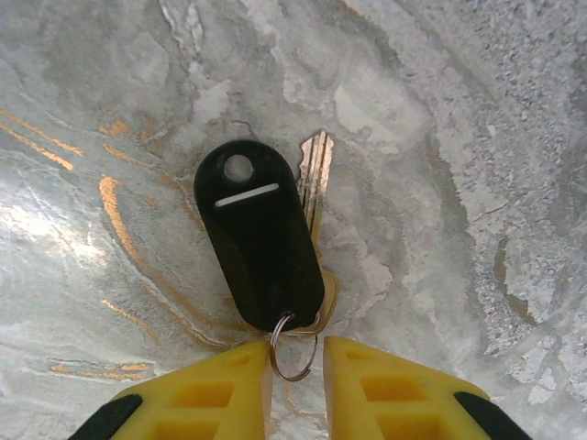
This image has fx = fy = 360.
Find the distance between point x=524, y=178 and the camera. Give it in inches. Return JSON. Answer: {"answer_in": 3.8}
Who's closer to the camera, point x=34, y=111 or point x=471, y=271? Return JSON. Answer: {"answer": "point x=34, y=111"}
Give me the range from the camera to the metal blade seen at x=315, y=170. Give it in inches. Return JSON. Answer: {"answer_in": 3.3}
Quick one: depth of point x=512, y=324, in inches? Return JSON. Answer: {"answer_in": 4.6}
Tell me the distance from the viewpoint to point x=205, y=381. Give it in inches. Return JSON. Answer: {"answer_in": 2.8}
